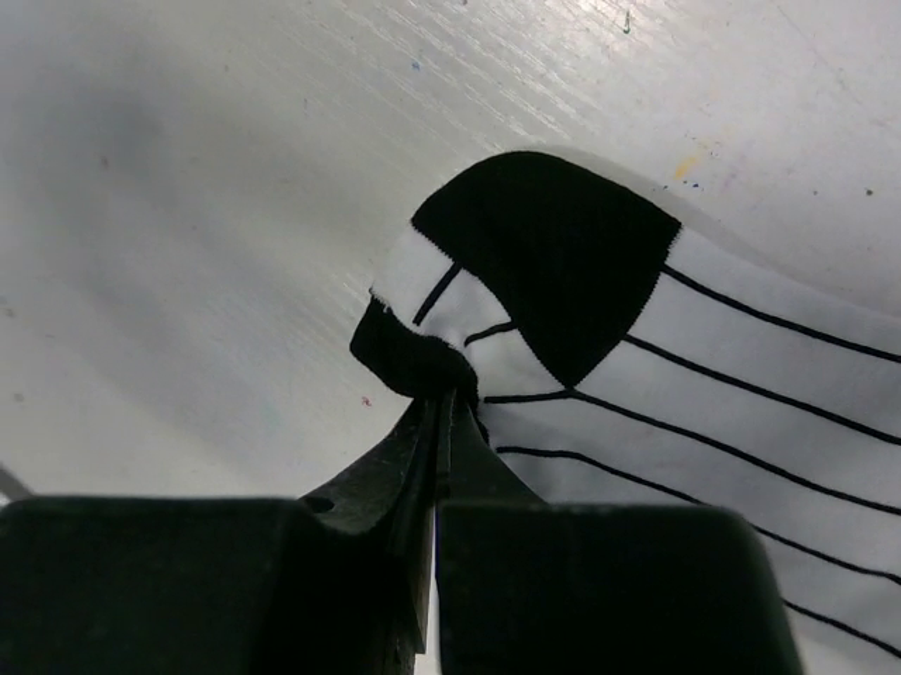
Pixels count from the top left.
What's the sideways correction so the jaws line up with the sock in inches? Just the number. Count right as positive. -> 1.8
